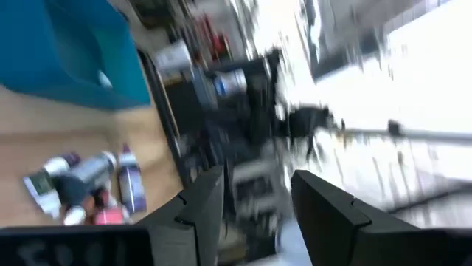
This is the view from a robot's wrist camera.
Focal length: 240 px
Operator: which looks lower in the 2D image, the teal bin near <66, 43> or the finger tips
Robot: the finger tips
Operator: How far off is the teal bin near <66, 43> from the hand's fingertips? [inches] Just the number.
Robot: 16.6
